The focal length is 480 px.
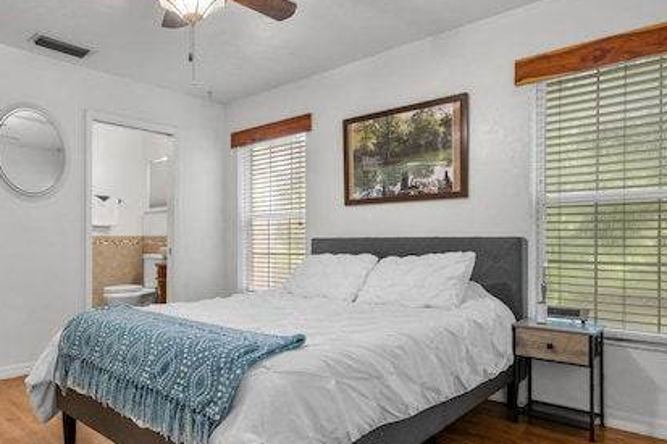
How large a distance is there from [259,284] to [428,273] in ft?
7.40

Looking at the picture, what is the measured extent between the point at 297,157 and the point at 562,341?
8.88 feet

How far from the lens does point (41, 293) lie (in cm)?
360

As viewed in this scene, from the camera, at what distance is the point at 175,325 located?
193 centimetres

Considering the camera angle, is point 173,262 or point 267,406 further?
point 173,262

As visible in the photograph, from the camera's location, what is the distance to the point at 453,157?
11.5 feet

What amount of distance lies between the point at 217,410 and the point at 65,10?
111 inches

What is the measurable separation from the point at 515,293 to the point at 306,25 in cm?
225

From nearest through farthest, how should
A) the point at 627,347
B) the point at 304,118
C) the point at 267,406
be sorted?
the point at 267,406 → the point at 627,347 → the point at 304,118

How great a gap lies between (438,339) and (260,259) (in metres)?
2.87

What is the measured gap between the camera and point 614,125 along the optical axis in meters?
2.99

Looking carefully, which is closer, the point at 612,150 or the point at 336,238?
the point at 612,150

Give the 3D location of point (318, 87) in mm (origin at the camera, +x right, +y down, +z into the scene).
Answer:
(-149, -1193, 4337)

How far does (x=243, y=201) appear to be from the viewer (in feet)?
16.3

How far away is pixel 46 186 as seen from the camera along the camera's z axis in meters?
3.66

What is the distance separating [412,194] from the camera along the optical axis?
3.69 meters

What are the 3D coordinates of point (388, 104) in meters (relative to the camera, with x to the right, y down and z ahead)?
(0.41, -0.93, 3.89)

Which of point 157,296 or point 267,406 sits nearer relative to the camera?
point 267,406

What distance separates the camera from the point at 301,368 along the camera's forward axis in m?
1.53

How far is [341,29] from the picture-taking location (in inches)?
136

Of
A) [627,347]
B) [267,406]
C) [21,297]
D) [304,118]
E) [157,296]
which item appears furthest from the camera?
[157,296]

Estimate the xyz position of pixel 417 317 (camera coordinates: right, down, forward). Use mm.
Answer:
(426, 500, 2522)

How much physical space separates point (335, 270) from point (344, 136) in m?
1.25
